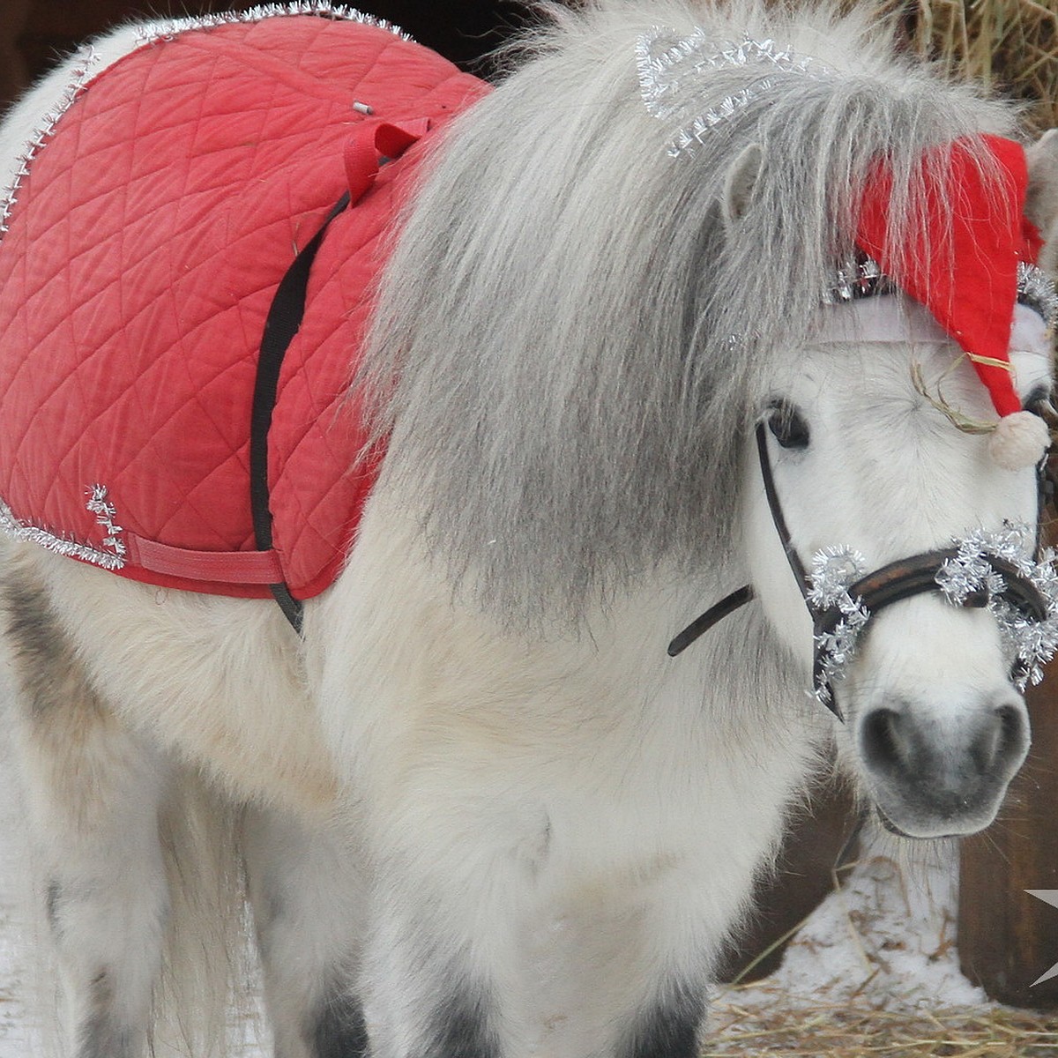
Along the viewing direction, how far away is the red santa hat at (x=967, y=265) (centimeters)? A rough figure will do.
It's 162 cm away.
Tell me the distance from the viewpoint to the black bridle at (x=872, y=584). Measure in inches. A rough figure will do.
Estimated at 61 in.
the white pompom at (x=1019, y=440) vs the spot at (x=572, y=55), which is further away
the spot at (x=572, y=55)
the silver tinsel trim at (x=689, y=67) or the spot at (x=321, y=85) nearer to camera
It's the silver tinsel trim at (x=689, y=67).
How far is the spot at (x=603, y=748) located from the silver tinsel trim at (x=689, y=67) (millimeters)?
Roughly 551 mm.
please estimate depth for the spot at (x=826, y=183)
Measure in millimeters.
About 1623 mm.
